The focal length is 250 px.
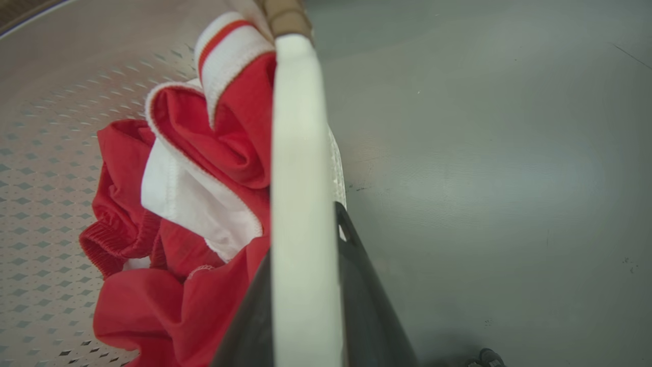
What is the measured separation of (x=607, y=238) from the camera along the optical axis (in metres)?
0.259

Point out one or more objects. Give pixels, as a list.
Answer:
- clothes [218,148]

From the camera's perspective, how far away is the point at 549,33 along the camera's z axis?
0.276 metres

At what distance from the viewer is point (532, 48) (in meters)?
0.272

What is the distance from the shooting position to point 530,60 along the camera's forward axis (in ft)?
0.888

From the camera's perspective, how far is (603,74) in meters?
0.268

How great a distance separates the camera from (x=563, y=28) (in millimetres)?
278

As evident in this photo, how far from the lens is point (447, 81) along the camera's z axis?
27.5 cm
